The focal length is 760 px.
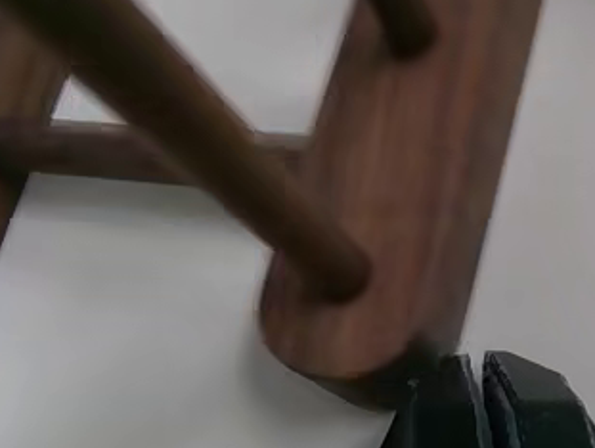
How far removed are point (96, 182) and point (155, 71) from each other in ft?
0.275

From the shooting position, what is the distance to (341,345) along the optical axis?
9.5cm

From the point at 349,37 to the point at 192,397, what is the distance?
0.059 m

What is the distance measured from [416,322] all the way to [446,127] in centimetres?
2.8

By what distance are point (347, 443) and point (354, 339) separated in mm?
17

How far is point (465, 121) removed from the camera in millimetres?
102

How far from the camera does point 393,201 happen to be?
10.1cm

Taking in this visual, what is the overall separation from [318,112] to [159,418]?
0.051m

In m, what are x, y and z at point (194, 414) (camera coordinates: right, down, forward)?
(-0.015, 0.028, 0.112)

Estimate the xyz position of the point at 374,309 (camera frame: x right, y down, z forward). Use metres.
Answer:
(0.010, 0.011, 0.094)

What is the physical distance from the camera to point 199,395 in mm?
113

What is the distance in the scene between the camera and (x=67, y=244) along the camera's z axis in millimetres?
143

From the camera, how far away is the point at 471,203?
102mm

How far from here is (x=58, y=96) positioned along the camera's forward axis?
6.37 inches

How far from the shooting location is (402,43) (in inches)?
4.27

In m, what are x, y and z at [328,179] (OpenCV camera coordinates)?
(0.004, -0.006, 0.107)

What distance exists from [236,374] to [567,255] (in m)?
0.051

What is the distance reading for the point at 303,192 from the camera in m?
0.085
